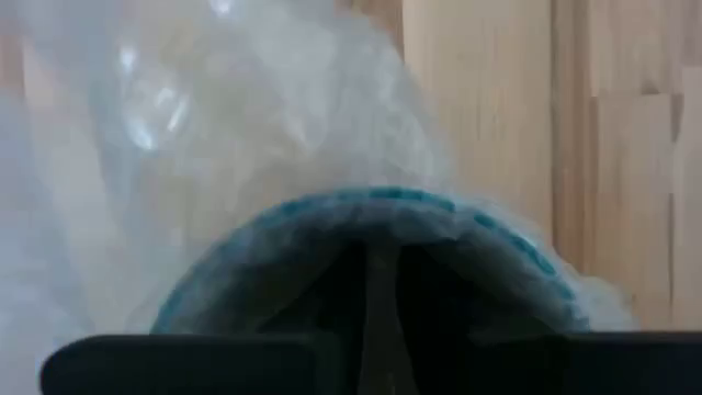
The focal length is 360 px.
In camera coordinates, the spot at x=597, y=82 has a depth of 14.2 cm.
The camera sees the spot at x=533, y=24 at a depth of 13.9 cm.
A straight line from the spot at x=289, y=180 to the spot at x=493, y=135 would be 8.4 cm long.
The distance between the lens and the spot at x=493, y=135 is 14.3 cm.
